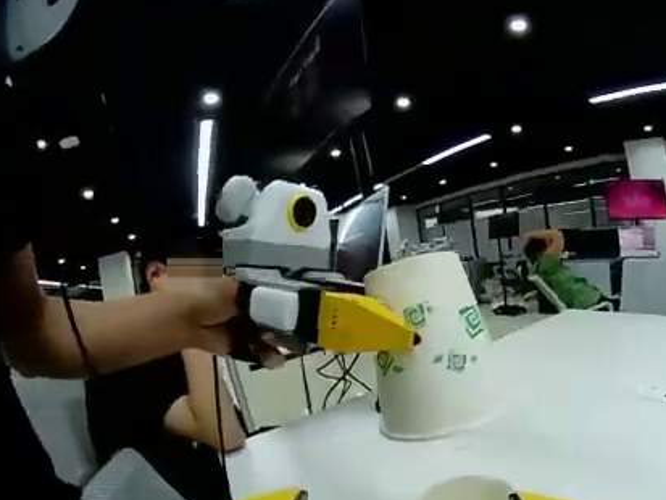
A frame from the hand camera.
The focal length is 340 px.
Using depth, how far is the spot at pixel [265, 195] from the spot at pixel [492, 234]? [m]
~4.581 m.
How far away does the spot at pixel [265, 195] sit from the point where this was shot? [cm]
~24.3 cm.
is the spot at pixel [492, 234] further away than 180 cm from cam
Yep.
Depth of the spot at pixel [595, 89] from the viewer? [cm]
~260.9 cm.
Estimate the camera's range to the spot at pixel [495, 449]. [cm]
~34.4 cm.
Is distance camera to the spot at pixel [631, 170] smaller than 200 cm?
Nope.
